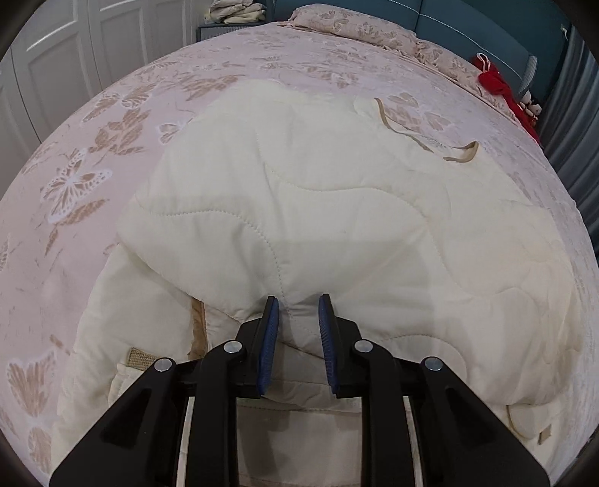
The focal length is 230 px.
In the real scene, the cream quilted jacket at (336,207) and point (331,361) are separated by 8.4 cm, point to point.
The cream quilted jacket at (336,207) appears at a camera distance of 13.1 cm.
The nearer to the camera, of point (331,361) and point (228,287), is point (331,361).
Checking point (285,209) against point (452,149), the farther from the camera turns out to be point (452,149).
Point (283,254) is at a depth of 12.1 cm.
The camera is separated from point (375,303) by 12.0 cm.
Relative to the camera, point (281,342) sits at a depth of 11.3 cm.
